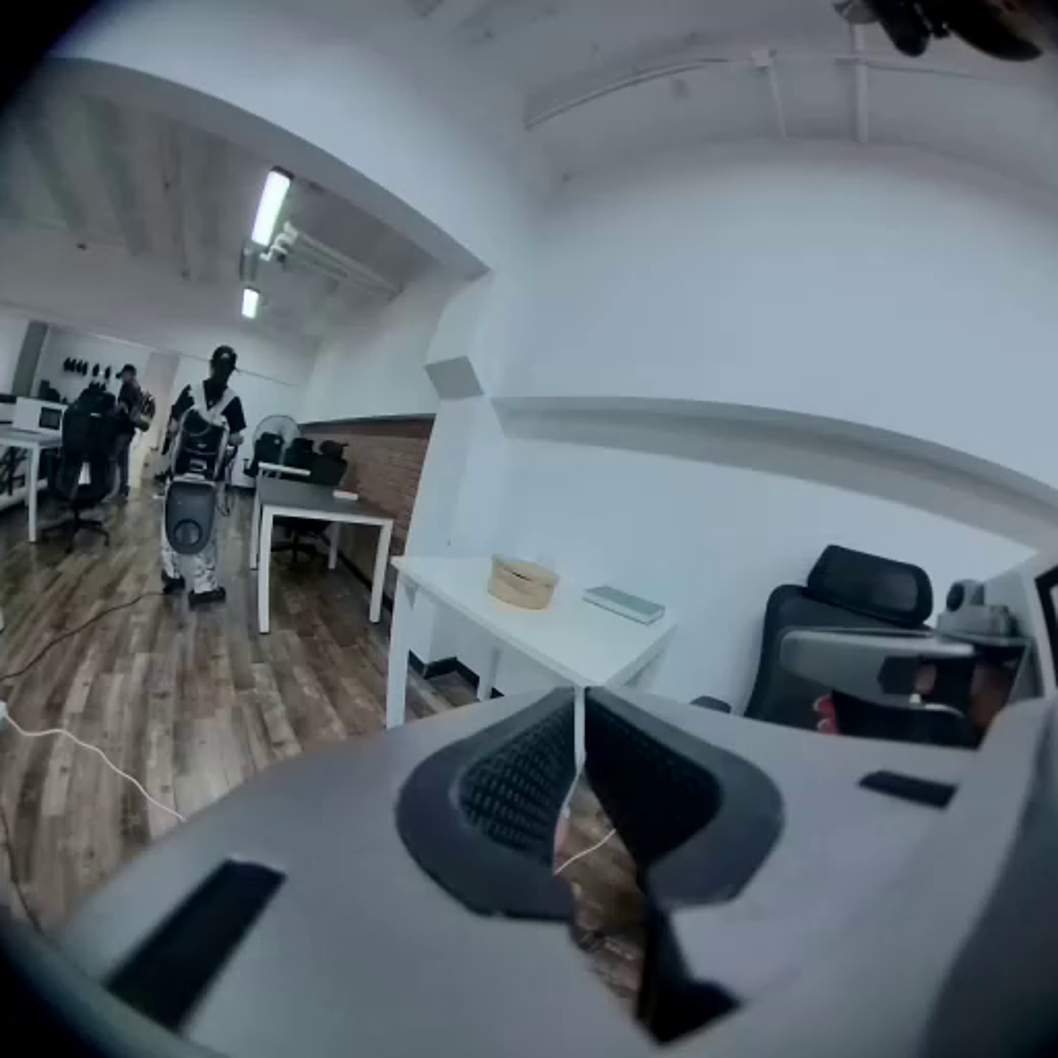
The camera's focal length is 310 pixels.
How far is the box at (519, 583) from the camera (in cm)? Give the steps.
True span ≈ 18.2 cm
Opposite edges: (490, 578), (553, 590)
Span in the image = √((553 − 490)² + (590 − 578)²) = 64 px
Depth = focal length × true span ÷ span in the image = 310 × 18.2 ÷ 64 = 88.2 cm
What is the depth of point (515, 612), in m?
0.78
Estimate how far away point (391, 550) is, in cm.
216.0
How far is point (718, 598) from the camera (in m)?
0.98
